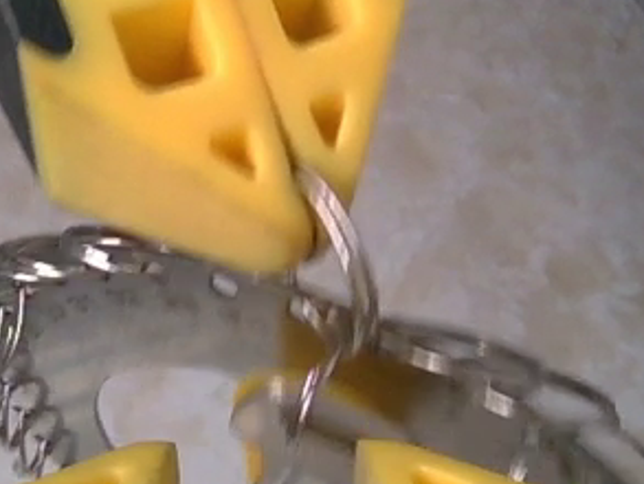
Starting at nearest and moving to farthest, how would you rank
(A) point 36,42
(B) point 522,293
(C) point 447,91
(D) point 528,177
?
1. (A) point 36,42
2. (B) point 522,293
3. (D) point 528,177
4. (C) point 447,91

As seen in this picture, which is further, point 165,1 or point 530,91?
point 530,91

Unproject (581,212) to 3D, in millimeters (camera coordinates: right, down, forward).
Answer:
(192, -23, 657)

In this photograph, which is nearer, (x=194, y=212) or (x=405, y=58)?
(x=194, y=212)

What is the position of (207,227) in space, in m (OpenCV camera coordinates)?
(-0.014, -0.002, 0.107)

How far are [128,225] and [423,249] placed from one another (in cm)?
52.0

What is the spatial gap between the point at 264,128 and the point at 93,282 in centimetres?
4.9

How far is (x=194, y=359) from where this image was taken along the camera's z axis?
13.8 cm

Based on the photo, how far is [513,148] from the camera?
27.02 inches

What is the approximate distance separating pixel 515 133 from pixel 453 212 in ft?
0.33

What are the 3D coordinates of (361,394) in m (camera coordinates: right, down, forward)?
(0.005, 0.022, 0.128)

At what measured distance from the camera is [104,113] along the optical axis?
3.66 inches

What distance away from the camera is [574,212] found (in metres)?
0.66

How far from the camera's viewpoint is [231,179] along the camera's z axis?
3.86 inches

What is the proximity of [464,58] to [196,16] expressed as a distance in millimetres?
667

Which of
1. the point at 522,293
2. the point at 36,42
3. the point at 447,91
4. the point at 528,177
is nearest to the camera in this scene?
the point at 36,42

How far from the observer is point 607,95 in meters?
0.73

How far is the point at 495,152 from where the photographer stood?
2.237ft

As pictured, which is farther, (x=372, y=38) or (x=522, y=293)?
(x=522, y=293)

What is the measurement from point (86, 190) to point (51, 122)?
14mm

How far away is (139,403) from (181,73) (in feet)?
1.51

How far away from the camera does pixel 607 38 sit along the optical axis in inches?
30.20

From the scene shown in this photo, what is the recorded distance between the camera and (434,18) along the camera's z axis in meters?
0.76
